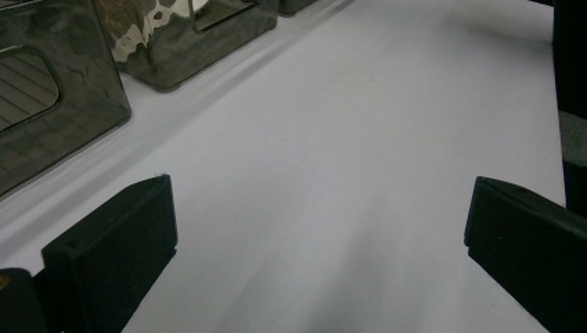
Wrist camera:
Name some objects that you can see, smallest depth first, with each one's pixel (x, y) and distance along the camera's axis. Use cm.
transparent gray plastic bin: [61, 89], 14.7 cm
transparent gray plastic bin: [159, 43], 18.8 cm

